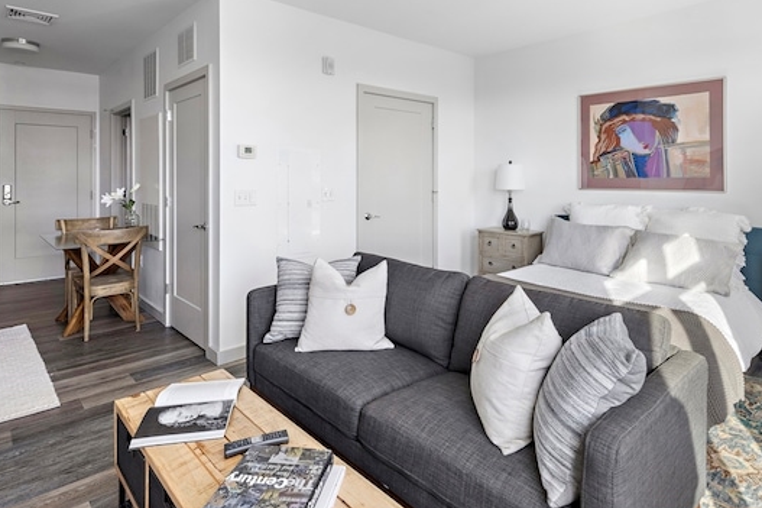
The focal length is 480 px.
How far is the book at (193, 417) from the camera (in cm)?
163.3
